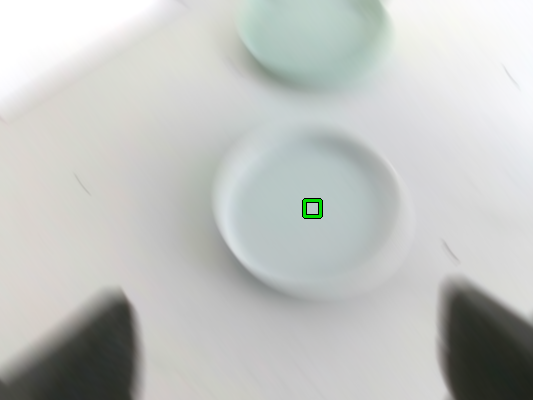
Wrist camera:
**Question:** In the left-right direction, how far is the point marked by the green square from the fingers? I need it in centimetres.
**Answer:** right: 3.5 cm

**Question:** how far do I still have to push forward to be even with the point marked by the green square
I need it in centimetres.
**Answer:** 39.2 cm

